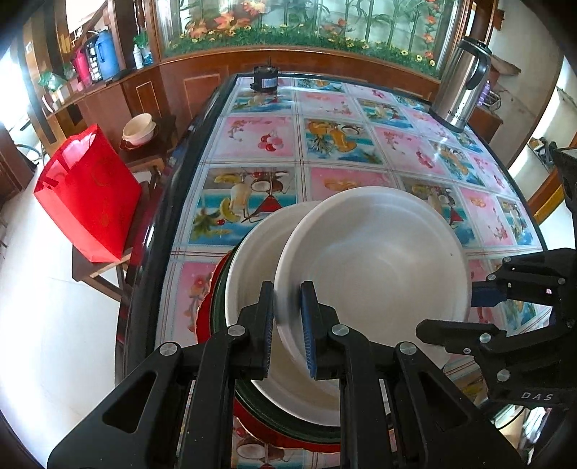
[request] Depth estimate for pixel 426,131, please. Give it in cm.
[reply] Depth: 41.2 cm.
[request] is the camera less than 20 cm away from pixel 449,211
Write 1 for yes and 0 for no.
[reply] 0
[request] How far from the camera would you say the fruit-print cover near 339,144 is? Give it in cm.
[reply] Around 33.6 cm.
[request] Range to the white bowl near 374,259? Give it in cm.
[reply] That's 15.2 cm.
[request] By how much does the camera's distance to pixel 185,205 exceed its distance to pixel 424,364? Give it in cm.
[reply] Pixel 185,205 is farther by 20.1 cm.
